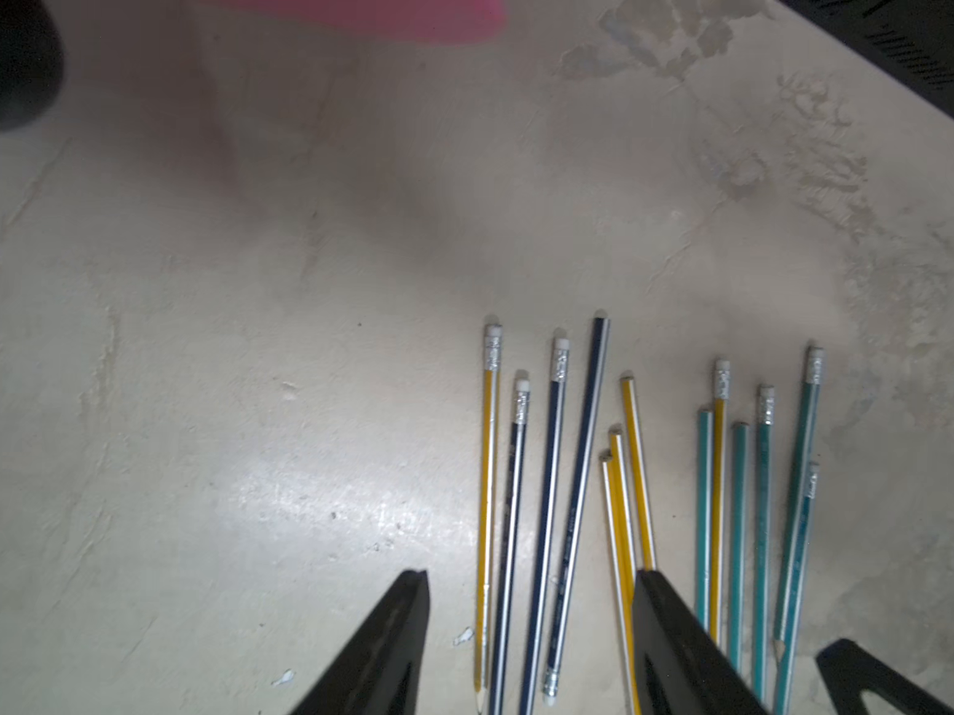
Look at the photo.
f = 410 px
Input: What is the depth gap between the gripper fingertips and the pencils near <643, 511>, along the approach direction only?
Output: 93 millimeters.
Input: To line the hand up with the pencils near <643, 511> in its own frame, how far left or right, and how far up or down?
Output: Right 55 millimeters, down 71 millimeters.
